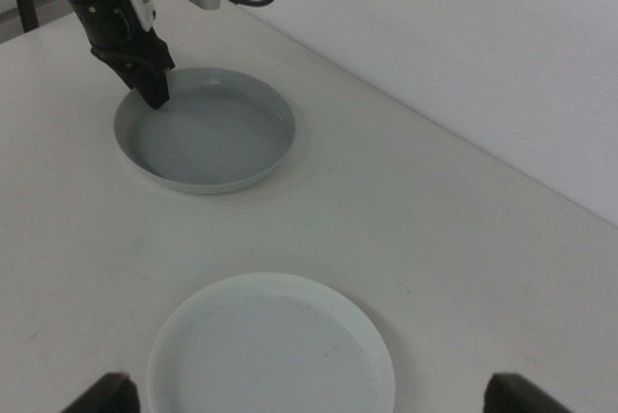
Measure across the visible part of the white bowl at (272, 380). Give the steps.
True span ≈ 18.9 cm
Edges: (146, 385), (395, 385)
Apparent span = 395 − 146 = 249 px
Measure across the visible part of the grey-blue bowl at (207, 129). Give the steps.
True span ≈ 18.3 cm
Edges: (114, 130), (294, 130)
Apparent span = 294 − 114 = 180 px
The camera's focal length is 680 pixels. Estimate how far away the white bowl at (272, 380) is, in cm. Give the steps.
Distance from the camera = focal length × true span ÷ apparent span = 680 × 18.9 ÷ 249 = 51.6 cm
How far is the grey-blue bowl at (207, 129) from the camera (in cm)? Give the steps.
Distance from the camera = focal length × true span ÷ apparent span = 680 × 18.3 ÷ 180 = 69.1 cm
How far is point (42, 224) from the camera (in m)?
0.624
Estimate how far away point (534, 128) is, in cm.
67.1
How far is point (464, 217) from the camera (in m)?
0.653
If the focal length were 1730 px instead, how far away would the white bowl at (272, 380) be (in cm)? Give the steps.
Distance from the camera = focal length × true span ÷ apparent span = 1730 × 18.9 ÷ 249 = 131.3 cm
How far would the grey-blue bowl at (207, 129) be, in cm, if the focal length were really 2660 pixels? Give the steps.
Distance from the camera = focal length × true span ÷ apparent span = 2660 × 18.3 ÷ 180 = 270.4 cm
